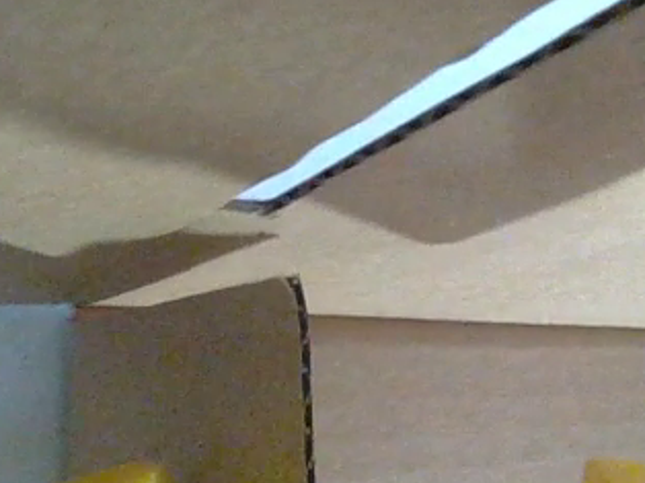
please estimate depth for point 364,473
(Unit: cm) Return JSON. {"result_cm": 15.3}
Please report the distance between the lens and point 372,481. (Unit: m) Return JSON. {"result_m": 0.154}
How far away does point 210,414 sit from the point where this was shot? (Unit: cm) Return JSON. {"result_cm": 9.8}
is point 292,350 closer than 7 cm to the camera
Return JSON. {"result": false}
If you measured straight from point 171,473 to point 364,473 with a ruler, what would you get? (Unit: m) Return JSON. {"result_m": 0.059}
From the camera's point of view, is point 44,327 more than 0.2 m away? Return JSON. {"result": false}
